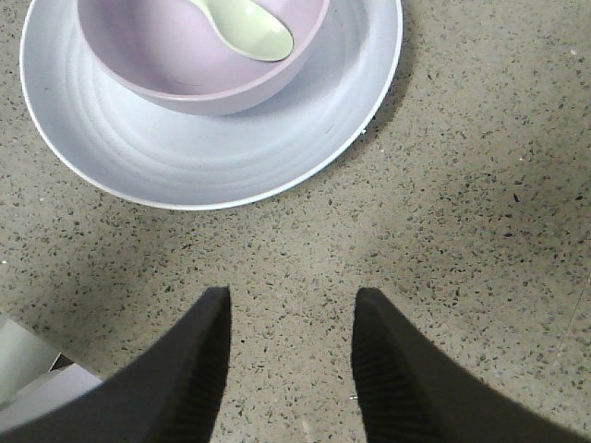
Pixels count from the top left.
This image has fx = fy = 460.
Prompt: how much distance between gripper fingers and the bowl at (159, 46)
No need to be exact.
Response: 9 inches

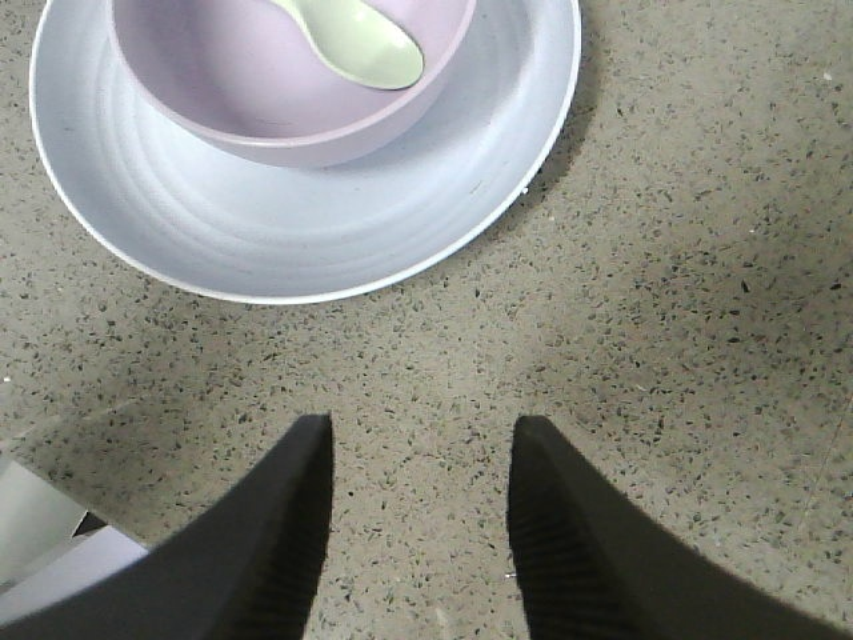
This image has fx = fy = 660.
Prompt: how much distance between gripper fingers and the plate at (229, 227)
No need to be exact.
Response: 7 inches

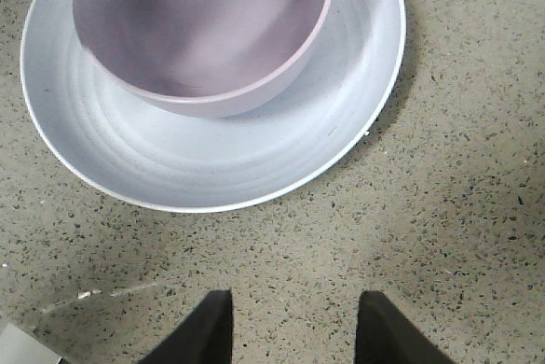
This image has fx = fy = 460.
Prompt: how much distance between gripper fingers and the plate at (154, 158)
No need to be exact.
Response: 7 inches

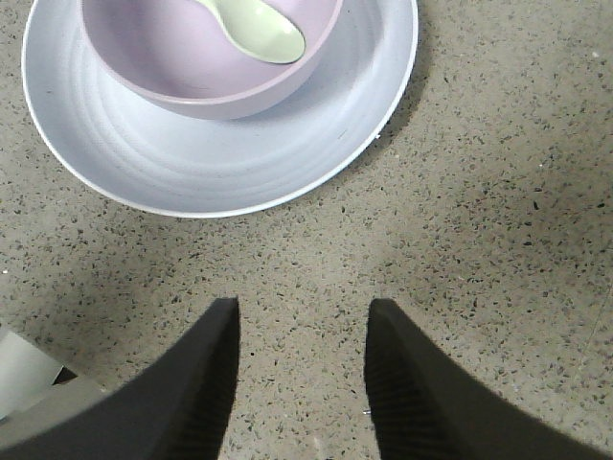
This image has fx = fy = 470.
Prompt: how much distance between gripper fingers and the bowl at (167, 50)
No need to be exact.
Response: 9 inches

